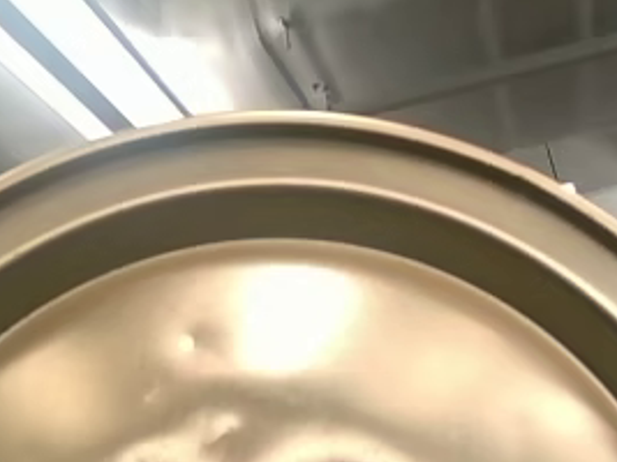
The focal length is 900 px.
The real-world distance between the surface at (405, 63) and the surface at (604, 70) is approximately 0.5 m.
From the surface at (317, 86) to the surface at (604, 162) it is 1.5 m.
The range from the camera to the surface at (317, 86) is 2.3 m.
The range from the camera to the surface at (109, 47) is 1.9 m.
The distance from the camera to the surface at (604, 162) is 3.3 m.
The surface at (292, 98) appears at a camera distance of 2.4 m.
